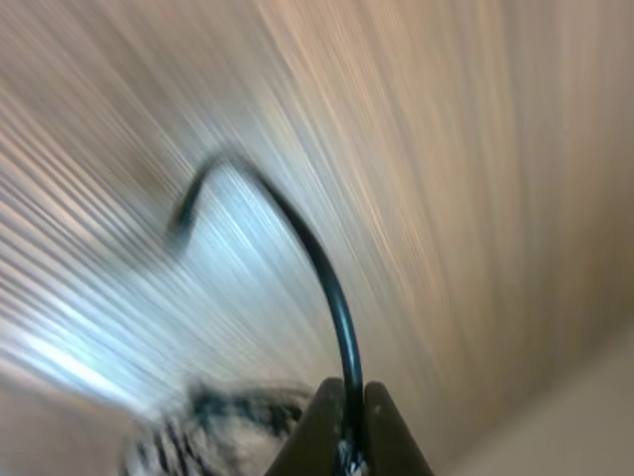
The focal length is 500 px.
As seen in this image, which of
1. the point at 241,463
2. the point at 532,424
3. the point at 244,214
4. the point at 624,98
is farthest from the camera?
the point at 532,424

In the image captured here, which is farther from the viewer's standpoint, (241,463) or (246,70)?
(241,463)

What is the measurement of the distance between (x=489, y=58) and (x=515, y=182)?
0.14 m

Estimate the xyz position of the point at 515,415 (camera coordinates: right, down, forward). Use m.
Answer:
(0.341, 0.304, 0.821)

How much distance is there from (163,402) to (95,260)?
6.09 inches

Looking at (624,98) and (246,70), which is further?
(624,98)

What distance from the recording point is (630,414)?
808 millimetres

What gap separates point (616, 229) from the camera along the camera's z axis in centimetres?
60.0

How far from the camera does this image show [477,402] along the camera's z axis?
708mm

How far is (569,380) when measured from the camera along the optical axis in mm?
847

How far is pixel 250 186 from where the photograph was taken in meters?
0.33

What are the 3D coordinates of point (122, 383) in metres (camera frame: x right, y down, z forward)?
(-0.142, 0.107, 0.377)

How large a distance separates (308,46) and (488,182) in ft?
0.73

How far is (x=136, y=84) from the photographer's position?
0.853 feet

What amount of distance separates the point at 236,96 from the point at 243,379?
0.25 meters

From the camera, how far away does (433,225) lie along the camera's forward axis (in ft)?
1.42

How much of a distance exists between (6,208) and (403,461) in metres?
0.27

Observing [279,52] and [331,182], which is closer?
[279,52]

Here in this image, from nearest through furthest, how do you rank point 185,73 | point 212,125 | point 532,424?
point 185,73, point 212,125, point 532,424

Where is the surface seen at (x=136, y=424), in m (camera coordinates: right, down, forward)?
(-0.143, 0.149, 0.408)

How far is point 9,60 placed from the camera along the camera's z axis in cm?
23.1

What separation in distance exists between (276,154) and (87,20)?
4.98 inches

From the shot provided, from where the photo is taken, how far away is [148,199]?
0.30 metres
